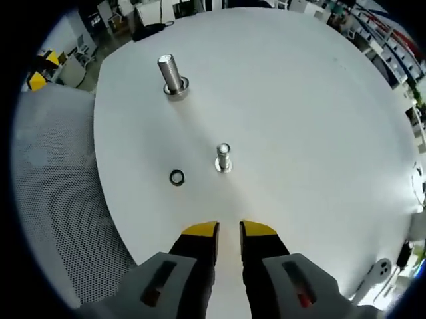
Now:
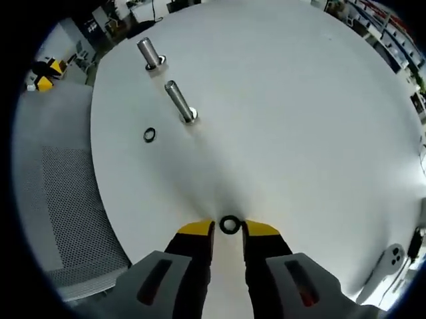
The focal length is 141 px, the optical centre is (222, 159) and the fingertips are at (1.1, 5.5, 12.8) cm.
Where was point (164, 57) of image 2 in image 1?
[186, 80]
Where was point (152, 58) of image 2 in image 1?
[174, 81]
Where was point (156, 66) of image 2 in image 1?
[178, 92]
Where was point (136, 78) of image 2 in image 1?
[144, 88]
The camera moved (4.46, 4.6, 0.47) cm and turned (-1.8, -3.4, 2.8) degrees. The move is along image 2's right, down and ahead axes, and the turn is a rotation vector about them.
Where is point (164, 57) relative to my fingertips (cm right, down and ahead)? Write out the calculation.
In image 1: (186, 80)
Lens distortion: too large to triangulate
Estimated depth ≈ 16.4 cm
Right of the camera ≈ -9.1 cm
Down from the camera ≈ -16.1 cm
From the fingertips = (right, down, depth) - fingertips = (-9.1, -16.1, 16.4) - (1.1, 5.5, 12.8) = (-10.2, -21.6, 3.6) cm
If I closed now, would that point be between the fingertips? no
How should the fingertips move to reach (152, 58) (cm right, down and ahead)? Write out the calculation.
In image 1: (174, 81)
Lens distortion: too large to triangulate
Estimated depth ≈ 14.6 cm
Right of the camera ≈ -10.1 cm
Down from the camera ≈ -14.8 cm
From the fingertips = (right, down, depth) - fingertips = (-10.1, -14.8, 14.6) - (1.1, 5.5, 12.8) = (-11.2, -20.3, 1.8) cm
If I closed now, would that point be between the fingertips? no
